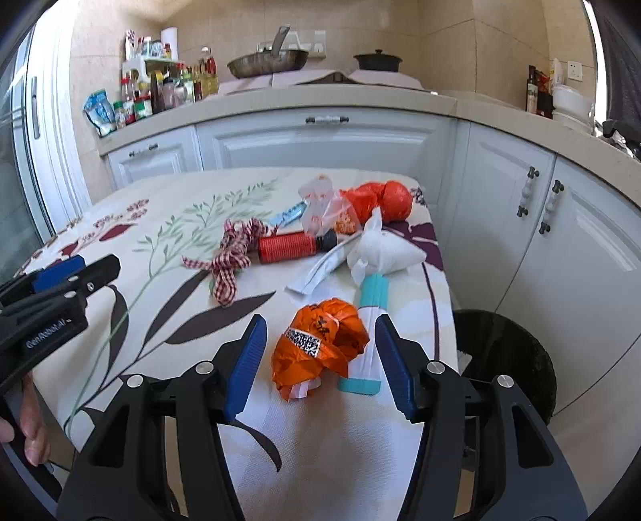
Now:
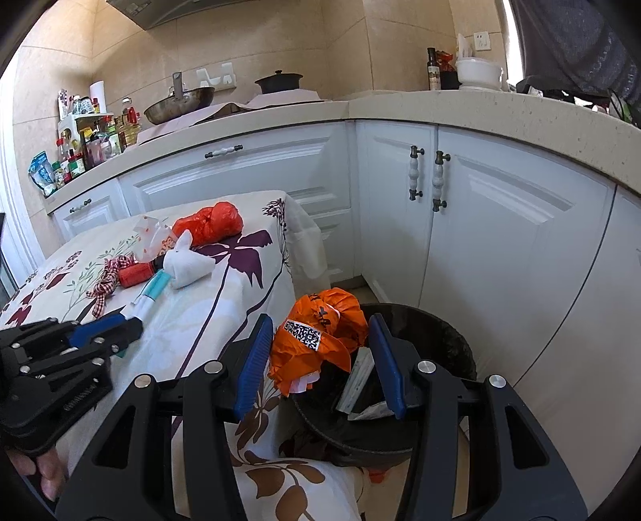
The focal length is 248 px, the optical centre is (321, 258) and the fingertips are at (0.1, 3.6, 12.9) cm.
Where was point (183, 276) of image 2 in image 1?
[388, 266]
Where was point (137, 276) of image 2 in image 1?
[290, 252]
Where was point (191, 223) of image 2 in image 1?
[362, 198]
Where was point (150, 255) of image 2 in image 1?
[320, 228]
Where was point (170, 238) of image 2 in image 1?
[347, 212]
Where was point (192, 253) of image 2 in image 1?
[402, 241]
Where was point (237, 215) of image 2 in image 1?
[409, 200]
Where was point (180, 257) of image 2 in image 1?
[390, 243]
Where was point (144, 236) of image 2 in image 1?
[314, 202]
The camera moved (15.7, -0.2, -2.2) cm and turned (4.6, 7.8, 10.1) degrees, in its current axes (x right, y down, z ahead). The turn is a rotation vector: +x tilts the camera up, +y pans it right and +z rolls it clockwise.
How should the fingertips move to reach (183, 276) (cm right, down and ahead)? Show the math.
Match in image 1: (388, 266)
Lens distortion: too large to triangulate
Depth ~ 20.8 cm
Right of the camera ~ -12.9 cm
Down from the camera ~ 1.6 cm
From the fingertips = (right, down, depth) - fingertips = (-12.9, 1.6, 20.8) - (0.1, 3.6, 12.9) = (-13.0, -2.0, 7.9) cm
Between the fingers? no
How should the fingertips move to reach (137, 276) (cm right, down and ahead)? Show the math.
Match in image 1: (290, 252)
Lens distortion: too large to triangulate
Depth ~ 22.6 cm
Right of the camera ~ -21.0 cm
Down from the camera ~ 2.1 cm
From the fingertips = (right, down, depth) - fingertips = (-21.0, 2.1, 22.6) - (0.1, 3.6, 12.9) = (-21.1, -1.5, 9.7) cm
Between the fingers? no
